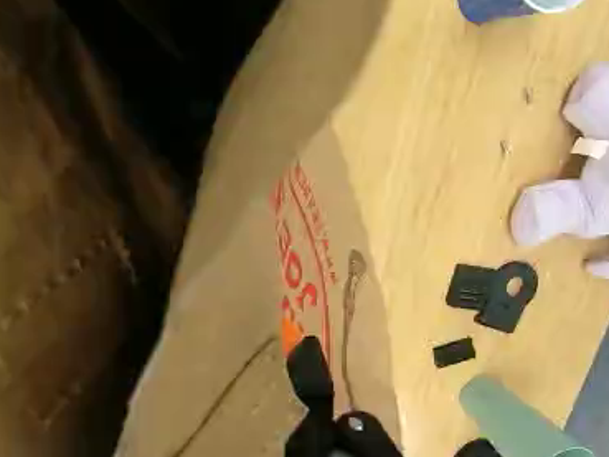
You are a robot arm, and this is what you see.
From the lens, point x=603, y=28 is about 0.550 meters away.
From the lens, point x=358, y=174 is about 0.513 meters away.
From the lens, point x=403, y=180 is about 0.531 meters away.
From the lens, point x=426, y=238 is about 0.557 meters away.
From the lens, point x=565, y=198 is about 0.520 meters away.
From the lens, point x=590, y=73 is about 0.525 meters away.
